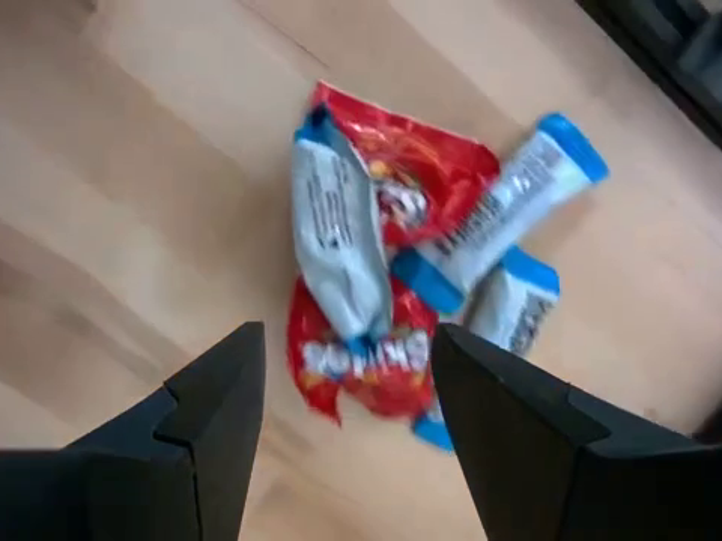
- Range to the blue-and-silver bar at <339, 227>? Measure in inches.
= 6.9
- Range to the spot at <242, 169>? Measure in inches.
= 7.7
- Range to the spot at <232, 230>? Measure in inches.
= 7.8
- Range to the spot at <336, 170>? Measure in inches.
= 6.6
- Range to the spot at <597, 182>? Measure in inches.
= 8.8
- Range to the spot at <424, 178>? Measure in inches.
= 7.8
